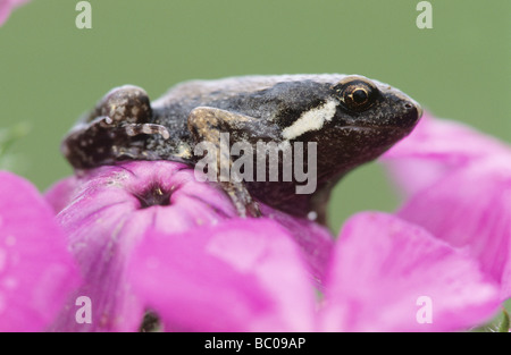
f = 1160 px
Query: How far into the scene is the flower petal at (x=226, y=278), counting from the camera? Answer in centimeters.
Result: Its depth is about 6.4 centimeters.
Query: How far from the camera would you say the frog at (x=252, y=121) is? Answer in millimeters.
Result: Its depth is about 78 millimeters.
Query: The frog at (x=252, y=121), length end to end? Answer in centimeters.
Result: Somewhere around 2.4 centimeters.
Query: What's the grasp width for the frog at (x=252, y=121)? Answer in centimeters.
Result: 1.0 centimeters wide.
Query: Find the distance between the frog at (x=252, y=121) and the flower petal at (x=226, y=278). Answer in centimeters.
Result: Around 1.7 centimeters, point to point.
